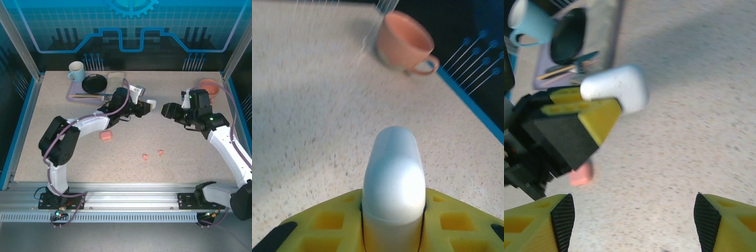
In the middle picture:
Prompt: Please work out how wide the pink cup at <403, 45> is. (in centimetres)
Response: ~11.9 cm

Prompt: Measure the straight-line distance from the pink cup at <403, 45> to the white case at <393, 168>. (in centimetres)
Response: ~35.2 cm

